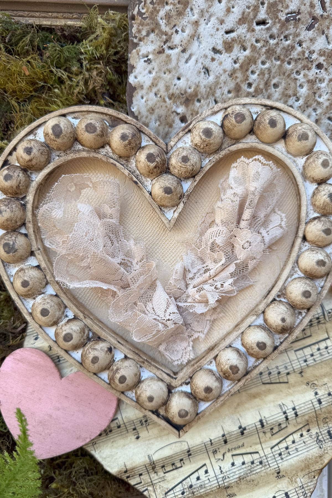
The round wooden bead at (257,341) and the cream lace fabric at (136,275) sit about 2.6 inches from each other.
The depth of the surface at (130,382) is 11.8 inches.
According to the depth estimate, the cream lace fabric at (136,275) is 12.1 inches from the camera.
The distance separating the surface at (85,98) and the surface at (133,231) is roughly 3.1 inches.
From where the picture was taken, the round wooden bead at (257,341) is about 11.6 inches away.
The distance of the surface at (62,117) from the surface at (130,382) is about 5.2 inches.
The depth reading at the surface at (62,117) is 11.8 inches.
